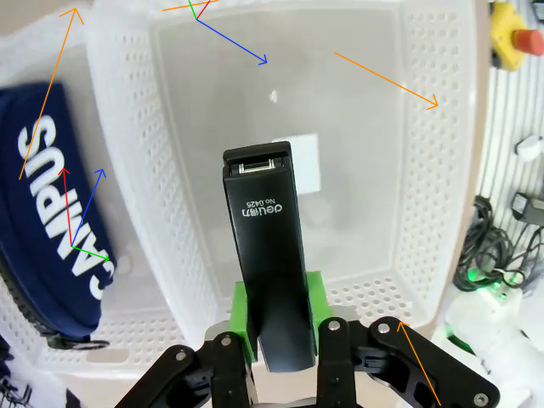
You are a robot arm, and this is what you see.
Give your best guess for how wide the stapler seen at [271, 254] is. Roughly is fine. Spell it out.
Twenty-seven millimetres.
